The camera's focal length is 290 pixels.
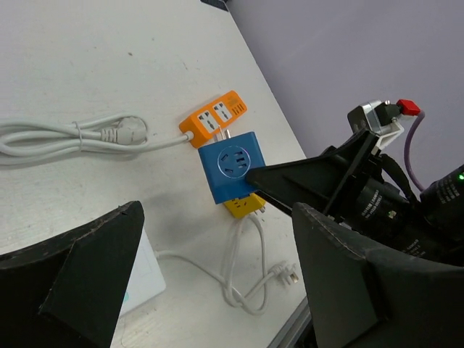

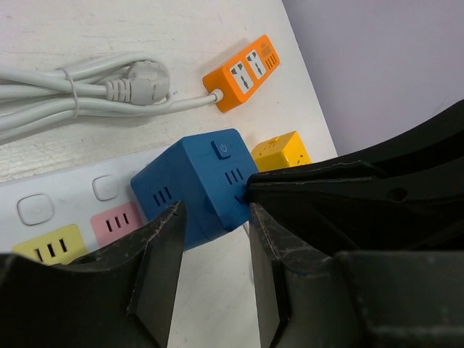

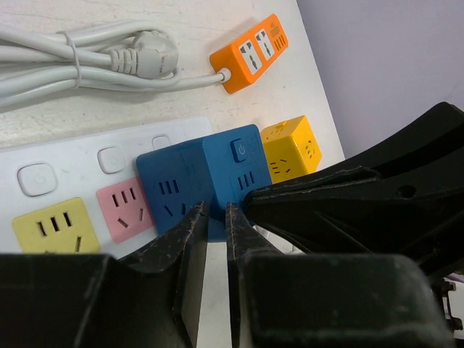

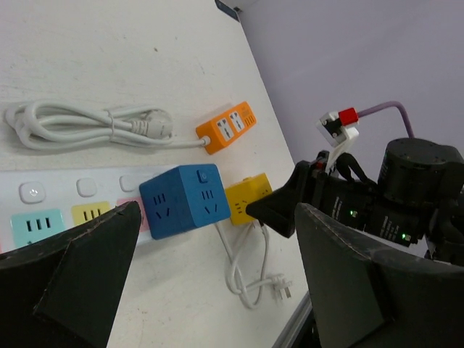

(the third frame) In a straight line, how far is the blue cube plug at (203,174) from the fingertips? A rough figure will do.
The Euclidean distance from the gripper fingertips to the blue cube plug at (203,174) is 2 centimetres.

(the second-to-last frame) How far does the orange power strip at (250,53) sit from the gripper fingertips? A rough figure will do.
The straight-line distance between the gripper tips and the orange power strip at (250,53) is 24 centimetres.

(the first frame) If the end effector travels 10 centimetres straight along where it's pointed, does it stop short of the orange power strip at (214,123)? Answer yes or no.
Yes

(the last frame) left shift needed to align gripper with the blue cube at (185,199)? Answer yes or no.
Yes

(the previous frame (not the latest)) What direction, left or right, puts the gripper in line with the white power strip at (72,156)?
To bring the tool in line with the white power strip at (72,156), nudge it left.

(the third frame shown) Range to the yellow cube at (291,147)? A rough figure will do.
In camera coordinates, the yellow cube at (291,147) has a depth of 31 centimetres.

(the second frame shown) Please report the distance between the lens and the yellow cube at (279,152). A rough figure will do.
Measured from the camera, the yellow cube at (279,152) is 32 centimetres away.

